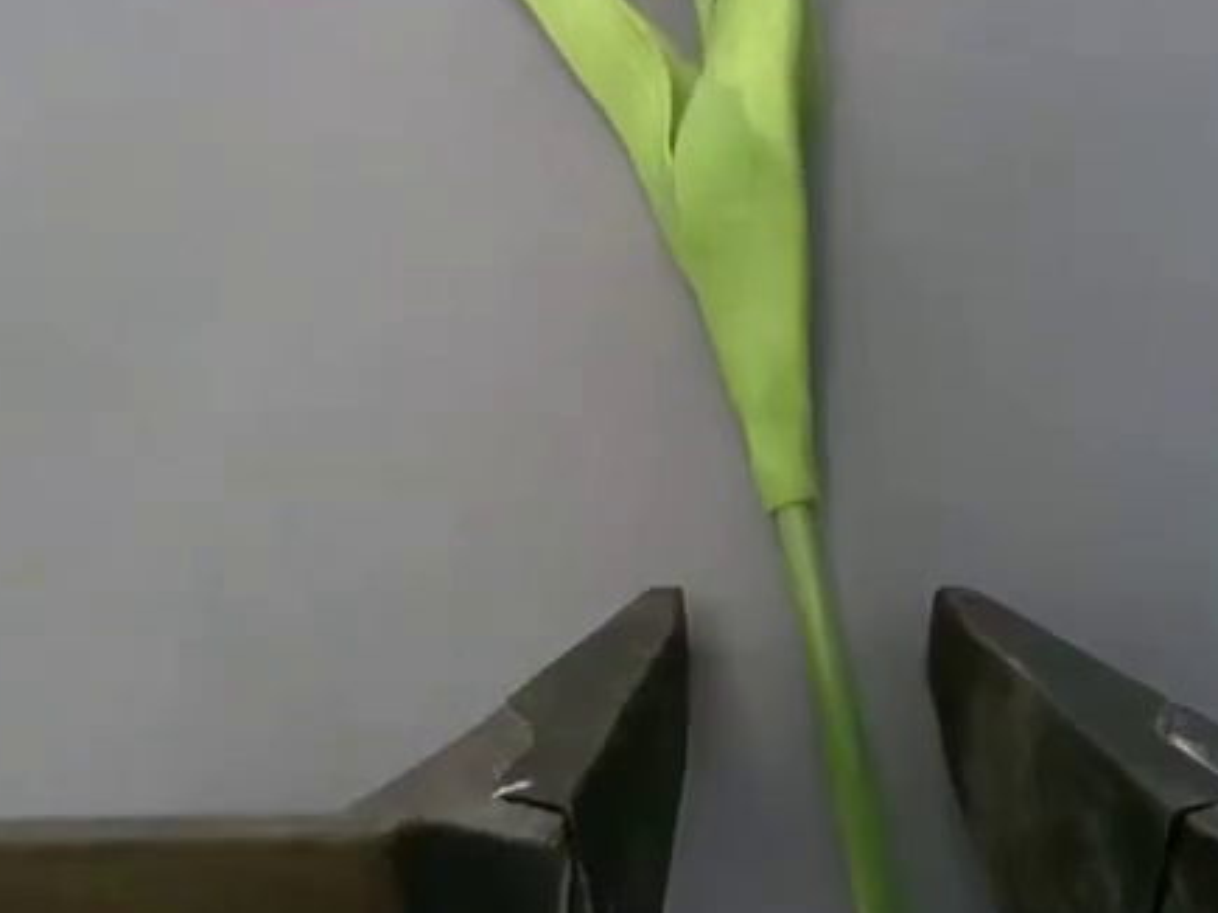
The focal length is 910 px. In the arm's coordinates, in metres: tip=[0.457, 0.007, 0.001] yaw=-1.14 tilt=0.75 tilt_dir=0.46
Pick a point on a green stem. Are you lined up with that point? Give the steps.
Green stem: pixel (802, 547)
Where the gripper would land, going straight down: (809, 634)
Gap right in the picture ~ 0.000 m
Gap up in the picture ~ 0.009 m
Picture right, in the arm's axes = (cos(yaw), sin(yaw)) = (cos(-1.14), sin(-1.14)) = (0.418, -0.909)
Picture up, in the arm's axes = (-sin(yaw), cos(yaw)) = (0.909, 0.418)
Move = gap right * picture right + gap up * picture up = 0.000 * (0.418, -0.909) + 0.009 * (0.909, 0.418) = (0.008, 0.004) m
New position = tip + move = (0.457, 0.007) + (0.008, 0.004) = (0.465, 0.011) m
Distance to move = sqrt(0.008**2 + 0.004**2) = 0.009 m
Lined up (within 0.02 m)? 0.009 < 0.02, so yes
